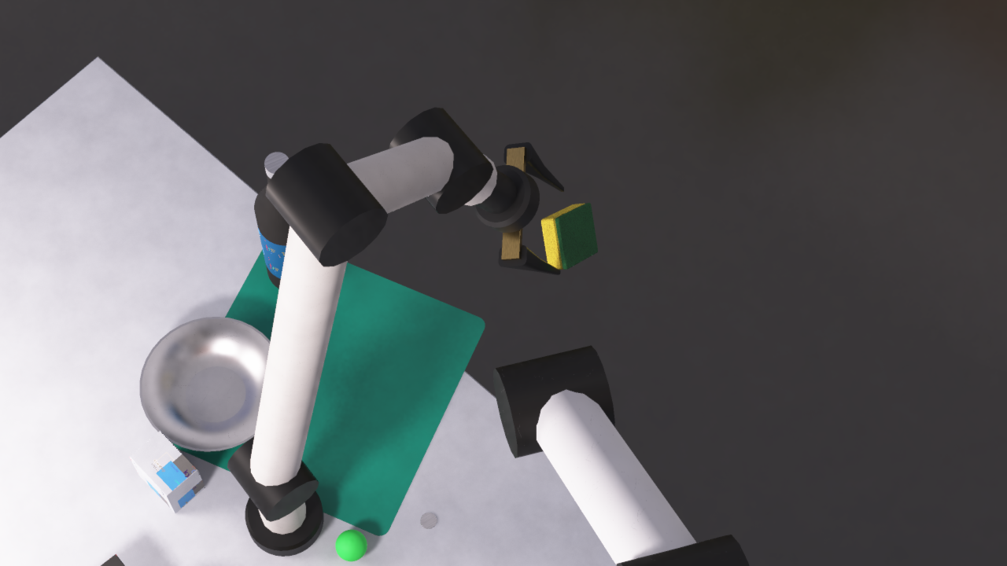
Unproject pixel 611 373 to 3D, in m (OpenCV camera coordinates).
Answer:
(0.198, 0.166, 3.001)

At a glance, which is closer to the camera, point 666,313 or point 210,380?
point 210,380

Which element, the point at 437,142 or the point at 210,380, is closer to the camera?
the point at 437,142

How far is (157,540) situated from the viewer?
2077 millimetres

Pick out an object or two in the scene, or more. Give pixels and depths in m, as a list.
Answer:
- ball [351,545]: 2.045 m
- bowl [205,383]: 2.161 m

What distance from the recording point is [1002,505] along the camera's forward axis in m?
2.93

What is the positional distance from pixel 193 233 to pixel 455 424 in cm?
45.2

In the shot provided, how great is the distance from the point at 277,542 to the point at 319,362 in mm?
477

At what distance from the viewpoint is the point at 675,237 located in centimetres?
312.0

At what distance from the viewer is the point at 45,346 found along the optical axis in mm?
2177

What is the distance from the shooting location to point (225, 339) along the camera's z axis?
217.0 centimetres

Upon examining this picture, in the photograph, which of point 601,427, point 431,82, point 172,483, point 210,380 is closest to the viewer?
point 601,427

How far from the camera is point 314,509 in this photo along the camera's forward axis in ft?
6.78

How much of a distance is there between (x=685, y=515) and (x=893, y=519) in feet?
1.21

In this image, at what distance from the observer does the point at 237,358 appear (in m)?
2.17

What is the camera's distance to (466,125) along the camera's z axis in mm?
3199

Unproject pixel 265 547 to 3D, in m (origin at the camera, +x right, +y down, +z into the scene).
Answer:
(-0.297, 0.330, 2.050)

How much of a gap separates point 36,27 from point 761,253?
148.8 centimetres
